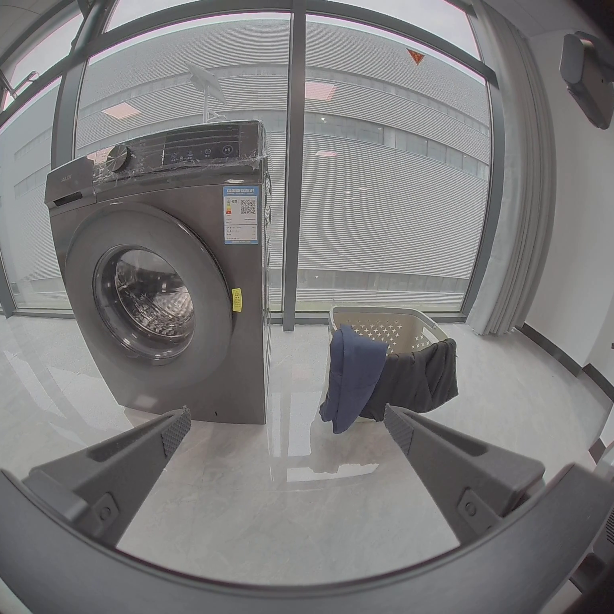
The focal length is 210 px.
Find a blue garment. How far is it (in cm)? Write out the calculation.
Position in the image: (356, 365)
Endpoints: (328, 377), (375, 385)
Size in pixels = sqrt((375 - 328)^2 + (385 - 377)^2) = 48 px
True size ≈ 12.1 cm
Depth = focal length * true size / size in pixels = 210 * 12.1 / 48 = 52.9 cm
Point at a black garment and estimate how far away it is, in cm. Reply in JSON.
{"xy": [417, 382], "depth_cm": 51.2}
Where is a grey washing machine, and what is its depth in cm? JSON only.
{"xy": [159, 220], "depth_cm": 34.1}
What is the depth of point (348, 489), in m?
0.455
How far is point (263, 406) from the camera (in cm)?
60.5
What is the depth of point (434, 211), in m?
1.093
